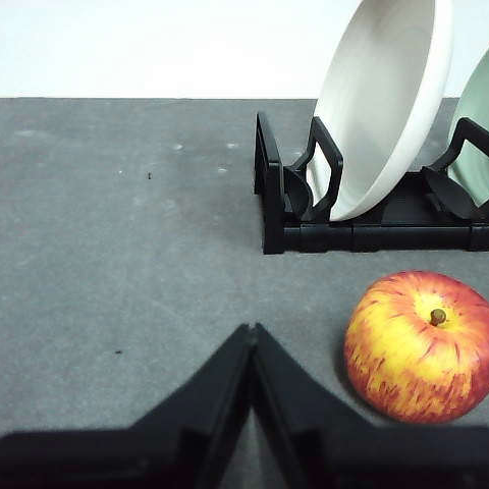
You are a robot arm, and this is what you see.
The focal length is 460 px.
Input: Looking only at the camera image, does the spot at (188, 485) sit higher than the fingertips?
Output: No
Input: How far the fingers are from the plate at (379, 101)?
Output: About 323 mm
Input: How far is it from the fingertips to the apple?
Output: About 115 mm
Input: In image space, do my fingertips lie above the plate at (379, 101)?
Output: No
